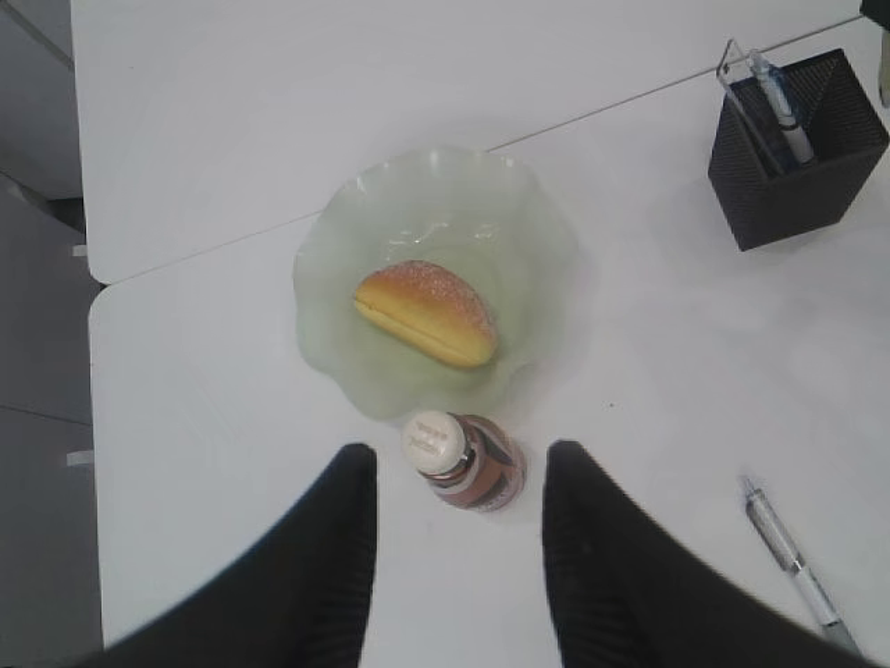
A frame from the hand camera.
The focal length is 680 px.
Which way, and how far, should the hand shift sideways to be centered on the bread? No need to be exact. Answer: 1 inch to the left.
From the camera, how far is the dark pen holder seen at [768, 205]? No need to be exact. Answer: 17 inches.
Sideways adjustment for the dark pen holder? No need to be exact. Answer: 8 inches to the right.
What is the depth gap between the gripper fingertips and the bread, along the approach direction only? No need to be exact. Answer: 14 inches.
